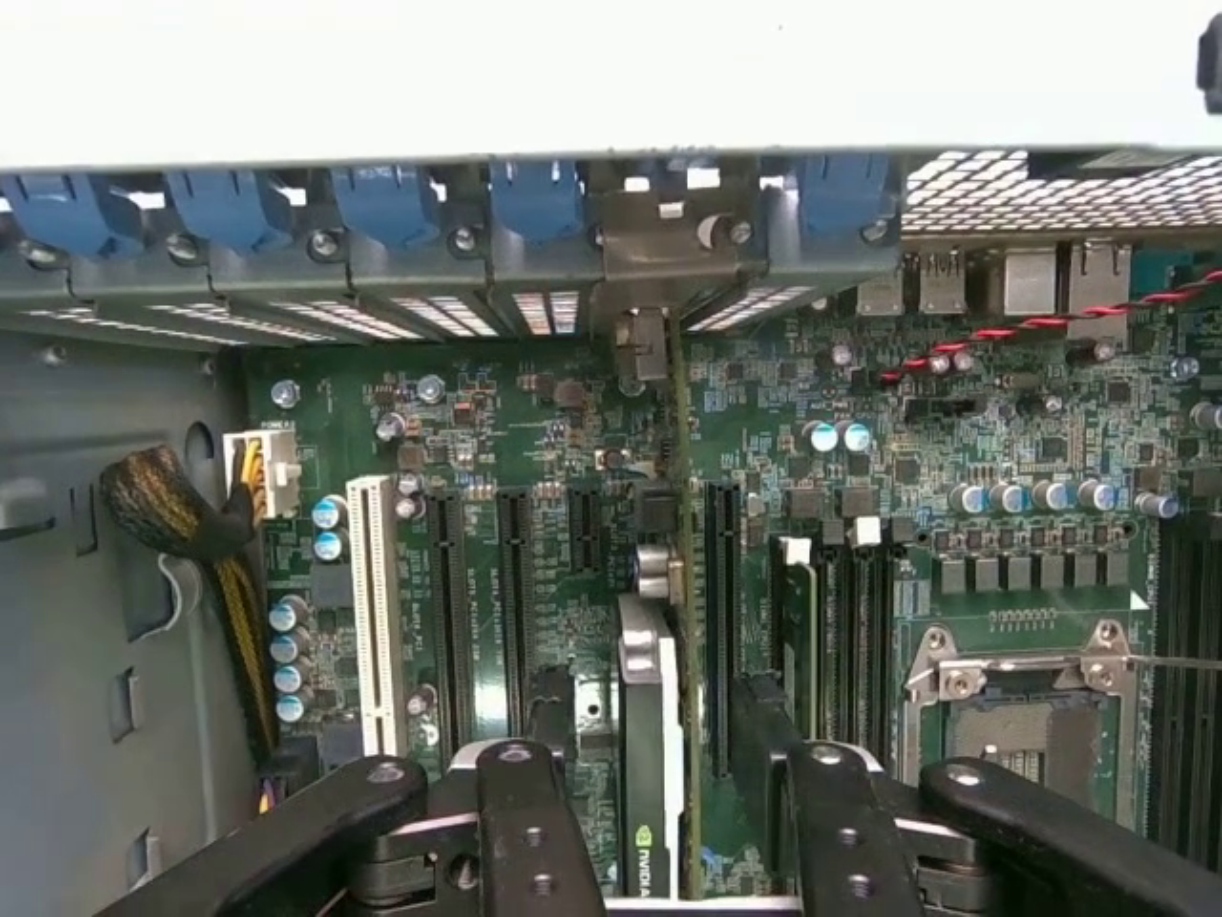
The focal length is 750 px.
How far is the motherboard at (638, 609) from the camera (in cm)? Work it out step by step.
Actual size ~ 27.5 cm
Edge pixels: (273, 644), (1166, 560)
Size in pixels = sqrt((1166 - 273)**2 + (644 - 560)**2) = 897 px
Depth = focal length * actual size / size in pixels = 750 * 27.5 / 897 = 23.0 cm
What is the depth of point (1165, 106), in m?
0.073
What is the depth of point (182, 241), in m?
0.107
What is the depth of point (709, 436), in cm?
22.5
